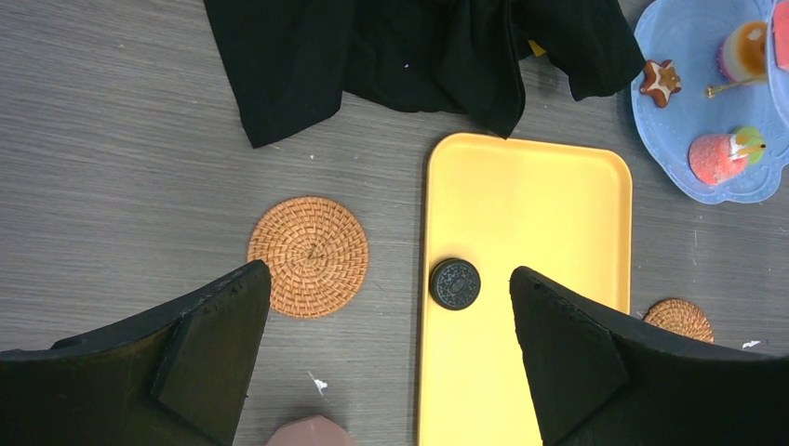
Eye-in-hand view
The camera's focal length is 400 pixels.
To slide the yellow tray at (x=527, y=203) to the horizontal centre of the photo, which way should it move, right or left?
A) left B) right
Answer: A
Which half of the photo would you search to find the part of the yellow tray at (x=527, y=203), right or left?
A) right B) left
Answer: A
